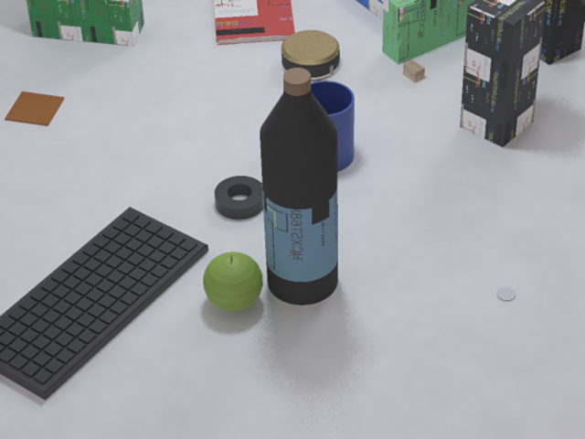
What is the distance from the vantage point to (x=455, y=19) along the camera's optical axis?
2.136 metres

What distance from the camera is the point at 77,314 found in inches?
68.29

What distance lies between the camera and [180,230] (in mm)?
1865

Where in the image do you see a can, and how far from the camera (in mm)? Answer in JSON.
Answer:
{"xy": [311, 53], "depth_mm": 2087}

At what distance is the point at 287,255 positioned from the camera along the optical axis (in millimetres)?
1708

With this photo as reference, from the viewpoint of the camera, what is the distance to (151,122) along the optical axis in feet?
6.676

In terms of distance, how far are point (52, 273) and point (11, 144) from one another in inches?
11.32

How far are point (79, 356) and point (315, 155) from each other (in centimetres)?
36.6

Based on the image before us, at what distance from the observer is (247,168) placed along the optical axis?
1.954 m

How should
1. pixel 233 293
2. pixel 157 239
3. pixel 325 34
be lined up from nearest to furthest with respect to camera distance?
pixel 233 293, pixel 157 239, pixel 325 34

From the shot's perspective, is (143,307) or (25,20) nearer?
(143,307)

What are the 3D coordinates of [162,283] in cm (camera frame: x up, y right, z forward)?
(-7.8, -15.9, 177.5)

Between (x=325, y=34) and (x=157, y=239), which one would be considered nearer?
(x=157, y=239)

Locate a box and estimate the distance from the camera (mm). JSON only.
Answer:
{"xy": [501, 67], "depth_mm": 1893}

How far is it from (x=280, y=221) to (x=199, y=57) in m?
0.543

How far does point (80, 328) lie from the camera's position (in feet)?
5.631

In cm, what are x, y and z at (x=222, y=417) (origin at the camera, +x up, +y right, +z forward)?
(-22.2, -7.9, 163.2)

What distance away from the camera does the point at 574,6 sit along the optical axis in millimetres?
2069

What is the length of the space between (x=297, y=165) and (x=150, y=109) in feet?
1.637
